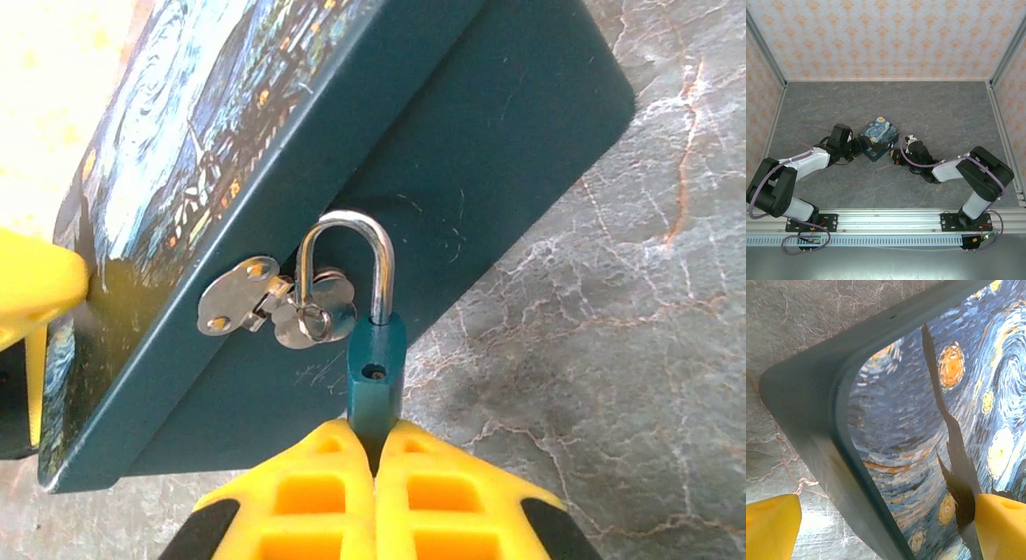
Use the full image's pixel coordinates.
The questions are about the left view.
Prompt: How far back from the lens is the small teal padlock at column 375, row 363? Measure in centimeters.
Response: 8.6 centimeters

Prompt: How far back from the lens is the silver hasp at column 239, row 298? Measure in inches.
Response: 3.6 inches

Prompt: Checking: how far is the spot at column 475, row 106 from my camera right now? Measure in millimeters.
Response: 88 millimeters

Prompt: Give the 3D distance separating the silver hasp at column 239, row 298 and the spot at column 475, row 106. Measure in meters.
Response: 0.060 meters

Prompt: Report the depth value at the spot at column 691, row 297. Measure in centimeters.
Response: 9.3 centimeters

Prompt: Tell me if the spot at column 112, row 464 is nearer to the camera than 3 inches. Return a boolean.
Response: false

